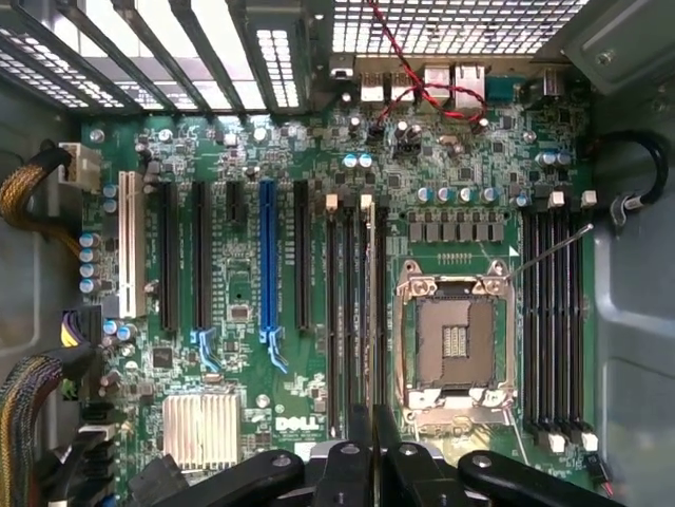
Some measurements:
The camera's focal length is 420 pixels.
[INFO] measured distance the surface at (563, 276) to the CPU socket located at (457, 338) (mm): 78
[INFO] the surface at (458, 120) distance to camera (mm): 262
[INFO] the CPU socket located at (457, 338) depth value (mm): 263
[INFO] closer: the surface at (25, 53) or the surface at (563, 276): surface at (25, 53)
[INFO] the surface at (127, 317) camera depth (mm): 243
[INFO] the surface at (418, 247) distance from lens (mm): 262
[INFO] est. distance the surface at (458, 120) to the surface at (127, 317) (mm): 236
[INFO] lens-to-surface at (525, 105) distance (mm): 262
